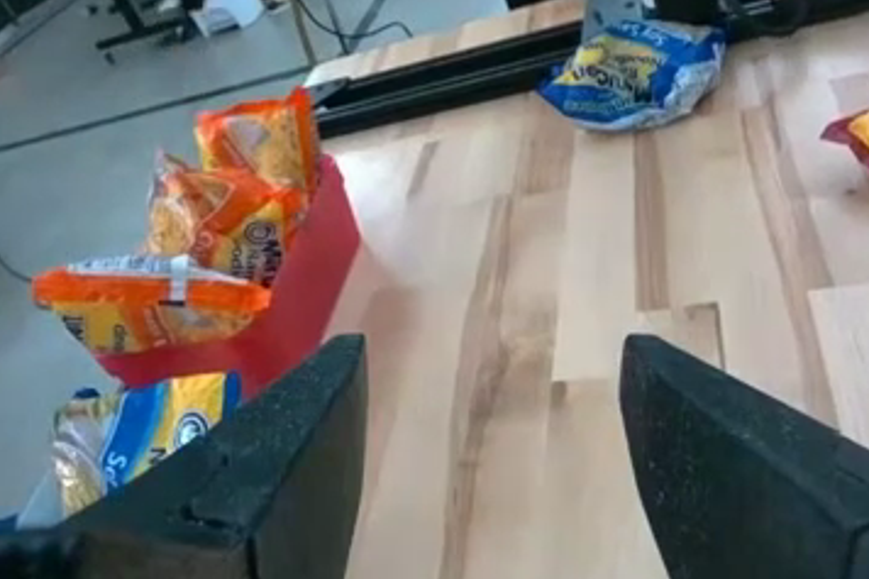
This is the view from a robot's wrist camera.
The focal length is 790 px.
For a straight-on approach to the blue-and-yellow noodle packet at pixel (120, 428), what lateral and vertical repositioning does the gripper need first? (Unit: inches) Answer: left by 6.1, down by 6.4
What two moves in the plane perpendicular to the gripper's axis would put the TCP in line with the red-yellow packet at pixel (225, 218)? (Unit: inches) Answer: left by 5.4, down by 4.3
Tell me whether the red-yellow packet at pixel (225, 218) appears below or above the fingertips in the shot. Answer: above
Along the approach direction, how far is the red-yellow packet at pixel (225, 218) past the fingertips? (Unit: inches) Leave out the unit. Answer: 14.9
